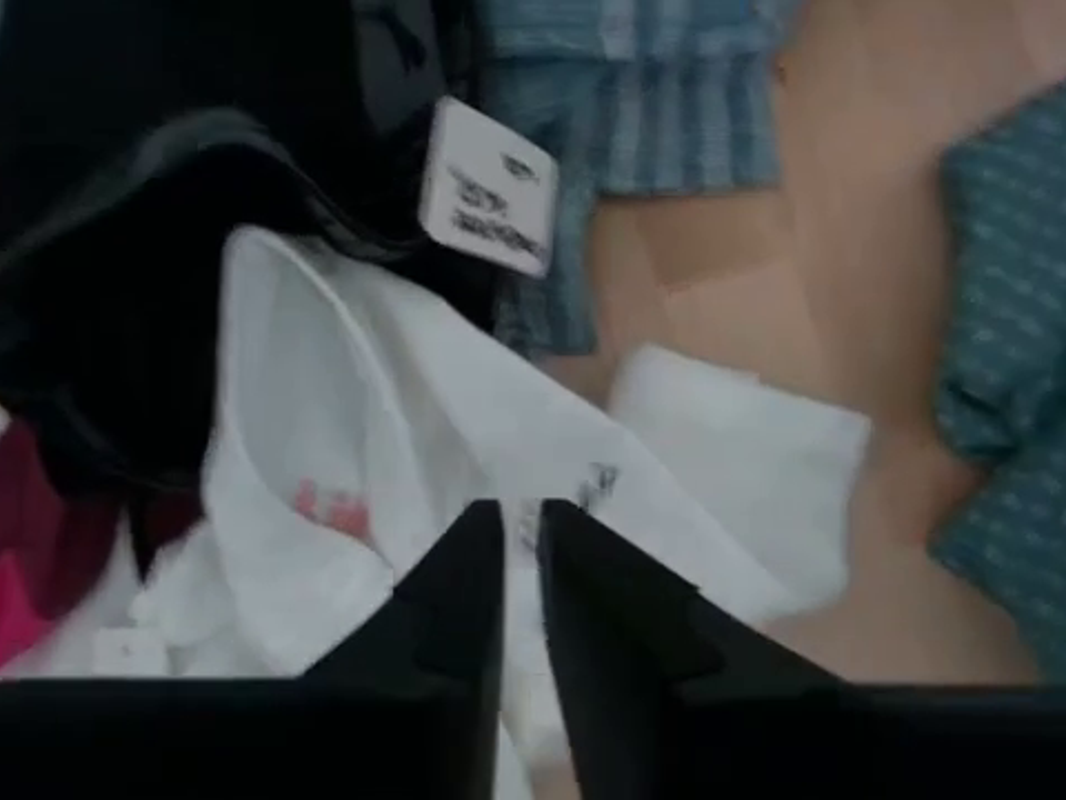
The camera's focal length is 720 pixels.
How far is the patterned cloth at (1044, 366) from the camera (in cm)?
20.5
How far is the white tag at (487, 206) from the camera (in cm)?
19.3
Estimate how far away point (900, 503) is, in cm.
22.8
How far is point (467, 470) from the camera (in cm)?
20.0
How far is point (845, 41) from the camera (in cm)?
24.0
